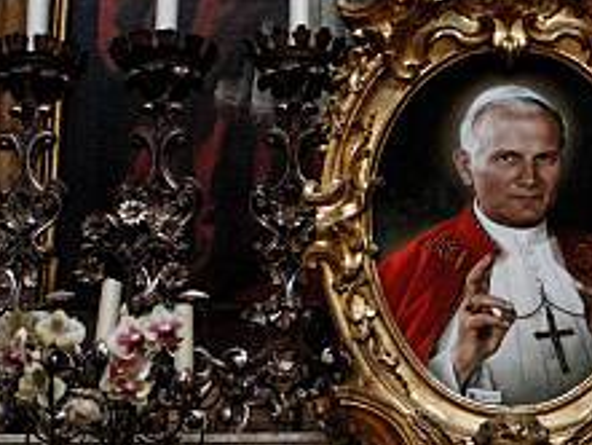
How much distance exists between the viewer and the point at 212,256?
5307 millimetres

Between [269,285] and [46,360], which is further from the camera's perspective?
[269,285]

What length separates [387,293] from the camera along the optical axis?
15.2ft

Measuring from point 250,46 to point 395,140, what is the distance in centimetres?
44

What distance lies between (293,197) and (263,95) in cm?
88

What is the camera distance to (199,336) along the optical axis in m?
5.18

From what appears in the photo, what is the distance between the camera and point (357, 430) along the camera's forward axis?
4.48 metres

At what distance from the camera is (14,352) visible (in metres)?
3.79

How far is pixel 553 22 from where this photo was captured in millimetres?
4758

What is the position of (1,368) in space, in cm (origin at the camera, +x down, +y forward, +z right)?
(31, 399, -62)

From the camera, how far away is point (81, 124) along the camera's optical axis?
5493 mm

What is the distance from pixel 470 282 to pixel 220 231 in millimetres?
963

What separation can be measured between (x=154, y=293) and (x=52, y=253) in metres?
1.01

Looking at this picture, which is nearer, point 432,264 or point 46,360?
point 46,360

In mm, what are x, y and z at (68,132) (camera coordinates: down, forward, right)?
(-258, 5480, -657)

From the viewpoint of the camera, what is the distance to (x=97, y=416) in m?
3.87

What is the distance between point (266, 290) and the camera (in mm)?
5229

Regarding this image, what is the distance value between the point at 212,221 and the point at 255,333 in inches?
15.2

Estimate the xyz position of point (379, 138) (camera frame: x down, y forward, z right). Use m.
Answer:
(-0.22, 4.72, 0.21)

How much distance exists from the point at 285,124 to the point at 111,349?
43.8 inches

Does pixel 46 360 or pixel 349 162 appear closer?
pixel 46 360
